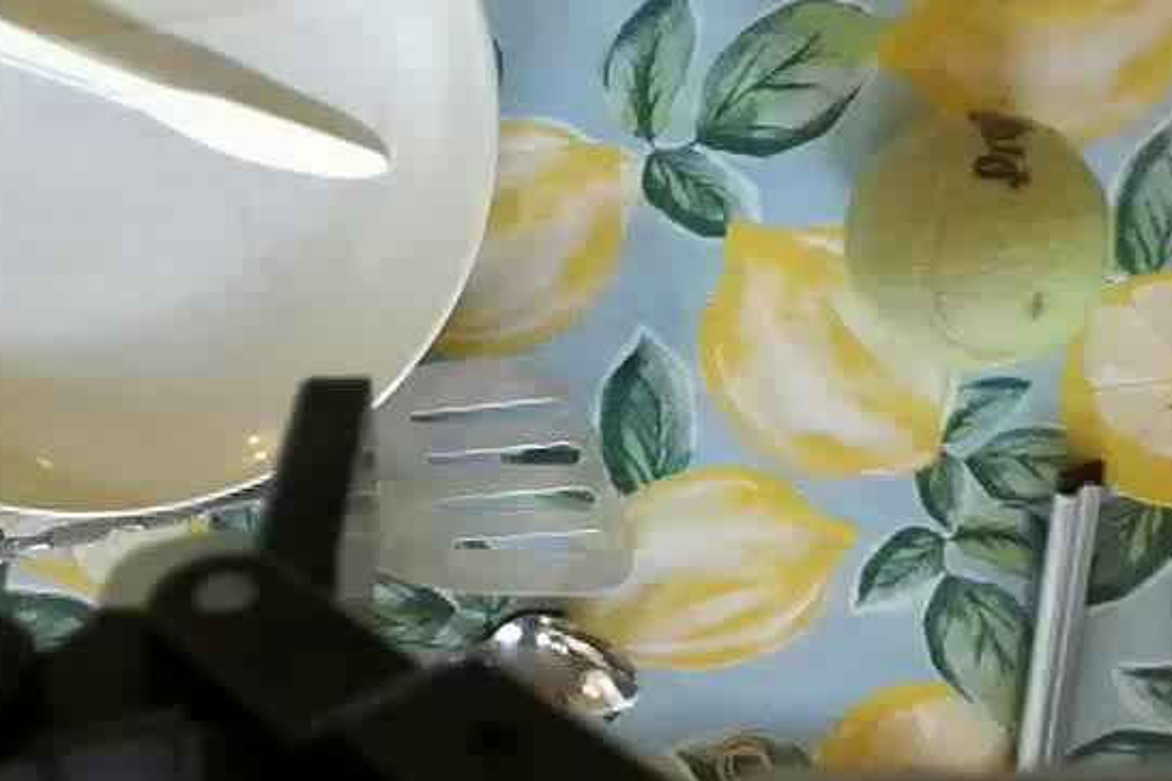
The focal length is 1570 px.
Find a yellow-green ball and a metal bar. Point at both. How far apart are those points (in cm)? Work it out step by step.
Yellow-green ball: at (975, 239), depth ≈ 41.2 cm
Metal bar: at (1057, 623), depth ≈ 48.0 cm
Gap across the image ≈ 12.6 cm
Depth gap = 48.0 − 41.2 = 6.8 cm
Straight-line distance = √(gap across the image² + depth gap²) = √(12.6² + 6.8²) = 14.3 cm
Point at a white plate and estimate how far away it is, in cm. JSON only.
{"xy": [31, 348], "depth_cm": 44.5}
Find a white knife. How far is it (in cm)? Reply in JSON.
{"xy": [93, 63], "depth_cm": 41.3}
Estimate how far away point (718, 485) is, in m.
0.47
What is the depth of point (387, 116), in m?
0.42
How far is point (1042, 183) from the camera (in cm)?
41.2
